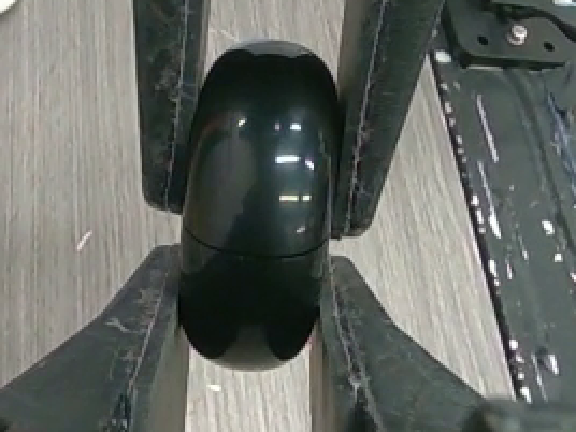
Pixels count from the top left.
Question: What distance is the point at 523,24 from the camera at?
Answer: 17.8 in.

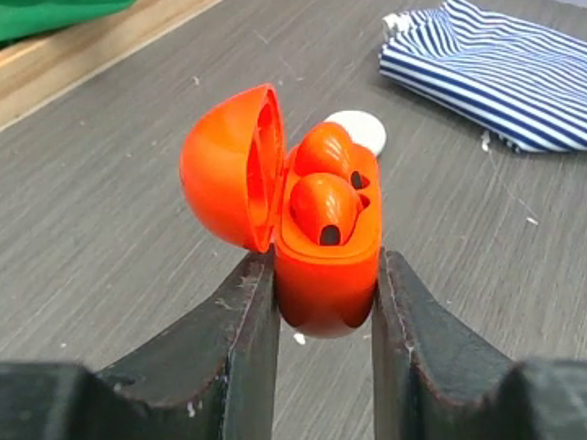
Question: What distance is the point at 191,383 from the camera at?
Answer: 2.9 in.

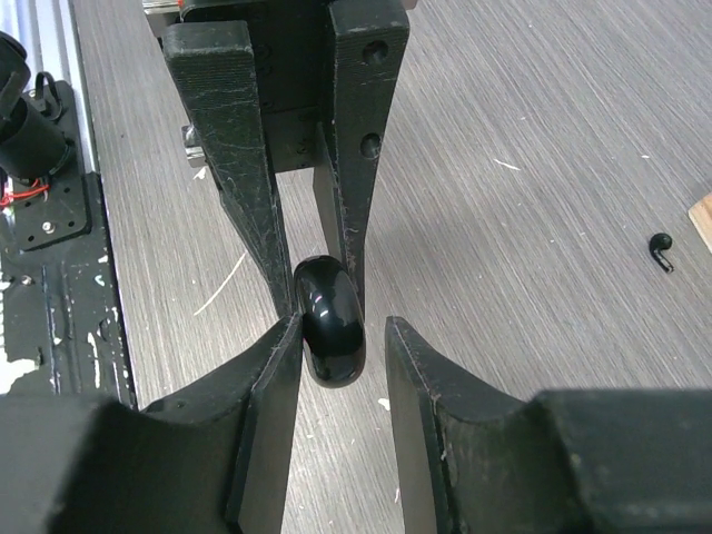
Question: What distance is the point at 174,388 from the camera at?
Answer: 14.1 in.

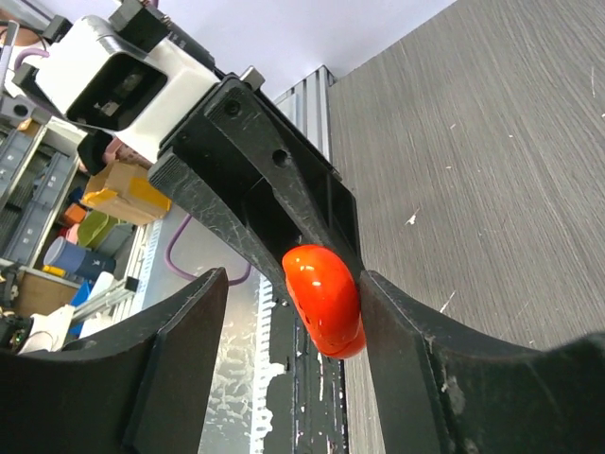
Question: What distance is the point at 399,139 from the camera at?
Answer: 18.5 in.

